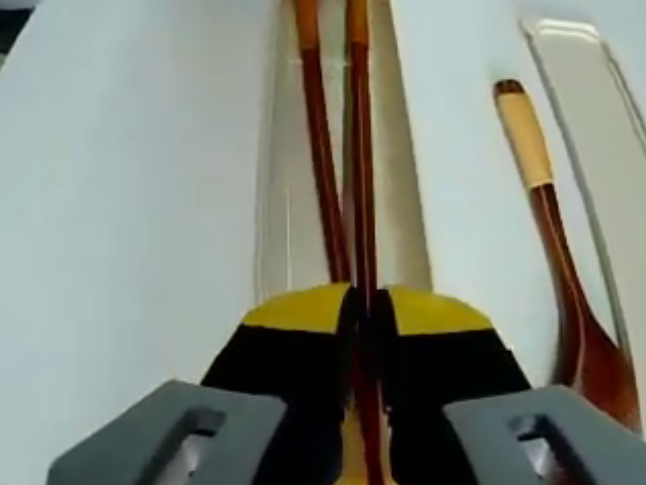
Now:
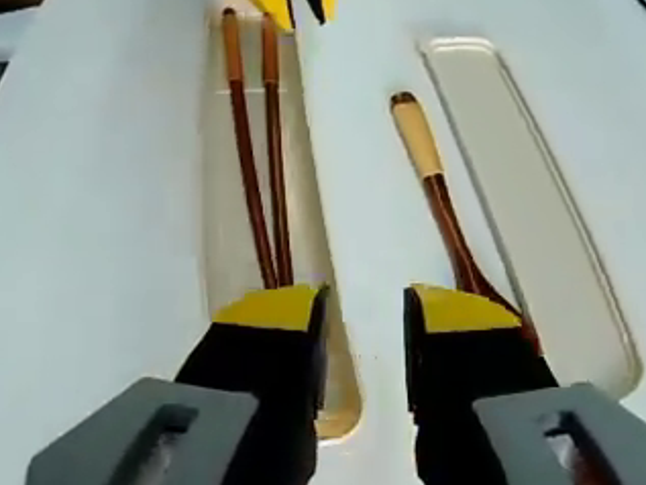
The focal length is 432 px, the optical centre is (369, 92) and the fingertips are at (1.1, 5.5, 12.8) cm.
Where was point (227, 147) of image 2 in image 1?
[297, 125]
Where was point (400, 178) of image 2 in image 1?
[505, 181]
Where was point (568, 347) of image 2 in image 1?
out of view
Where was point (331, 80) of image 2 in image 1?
[426, 58]
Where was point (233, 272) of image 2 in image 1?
[295, 267]
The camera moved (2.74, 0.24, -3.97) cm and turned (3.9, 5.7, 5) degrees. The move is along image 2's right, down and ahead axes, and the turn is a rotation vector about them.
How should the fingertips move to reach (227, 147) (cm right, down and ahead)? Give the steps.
Match in image 1: (297, 125)
Lens distortion: too large to triangulate
Estimated depth ≈ 20.4 cm
Right of the camera ≈ -7.0 cm
Down from the camera ≈ 2.7 cm
Offset = (right, down, depth) - fingertips = (-7.0, 2.7, 20.4) - (1.1, 5.5, 12.8) = (-8.1, -2.8, 7.6) cm
If I closed now, would that point be between the fingertips? no
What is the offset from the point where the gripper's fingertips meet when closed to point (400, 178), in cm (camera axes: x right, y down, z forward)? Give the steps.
Match in image 1: (505, 181)
Lens distortion: too large to triangulate
Estimated depth ≈ 21.2 cm
Right of the camera = (x - centre x) * depth / focal length = (400 - 369) * 21.2 / 432 = 1.5 cm
Down from the camera = (y - centre y) * depth / focal length = (178 - 92) * 21.2 / 432 = 4.2 cm
Offset = (right, down, depth) - fingertips = (1.5, 4.2, 21.2) - (1.1, 5.5, 12.8) = (0.4, -1.3, 8.4) cm
If I closed now, would that point be between the fingertips? no
